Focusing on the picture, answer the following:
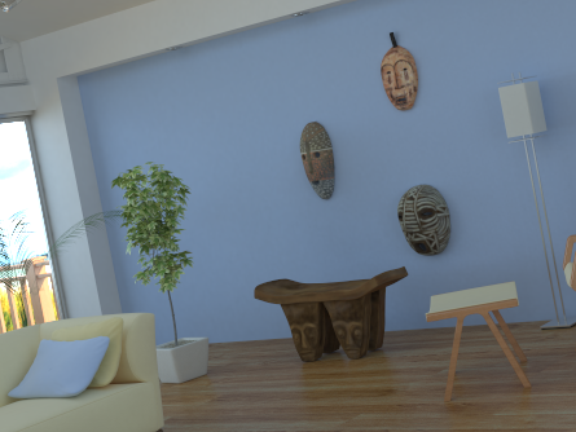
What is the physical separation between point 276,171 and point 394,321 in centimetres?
136

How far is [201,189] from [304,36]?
1.52 meters

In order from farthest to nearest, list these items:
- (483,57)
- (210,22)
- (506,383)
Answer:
(210,22), (483,57), (506,383)

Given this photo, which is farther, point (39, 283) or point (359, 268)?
point (39, 283)

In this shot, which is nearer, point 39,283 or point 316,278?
point 316,278

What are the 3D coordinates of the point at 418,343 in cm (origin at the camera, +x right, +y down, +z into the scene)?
(81, 78, 708)

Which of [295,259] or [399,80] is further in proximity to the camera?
[295,259]

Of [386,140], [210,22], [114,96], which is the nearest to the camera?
[386,140]

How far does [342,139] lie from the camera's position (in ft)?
25.3

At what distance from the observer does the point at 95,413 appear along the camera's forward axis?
18.3ft

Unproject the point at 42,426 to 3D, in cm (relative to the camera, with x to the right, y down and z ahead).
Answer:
(-109, 93, 536)

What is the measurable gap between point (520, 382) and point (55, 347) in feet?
7.63

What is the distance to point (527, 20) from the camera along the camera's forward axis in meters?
6.69

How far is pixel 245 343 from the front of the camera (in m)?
8.47

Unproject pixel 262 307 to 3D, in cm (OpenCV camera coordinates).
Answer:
(-18, 65, 843)

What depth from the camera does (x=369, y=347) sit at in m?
7.13

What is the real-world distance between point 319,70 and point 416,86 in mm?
798

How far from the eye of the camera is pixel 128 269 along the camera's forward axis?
9261mm

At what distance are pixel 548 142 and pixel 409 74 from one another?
1.04 m

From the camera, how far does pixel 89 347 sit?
5768 mm

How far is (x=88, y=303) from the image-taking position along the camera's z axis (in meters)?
9.32

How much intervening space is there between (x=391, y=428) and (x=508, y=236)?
7.16ft

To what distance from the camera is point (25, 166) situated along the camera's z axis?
9.35 meters
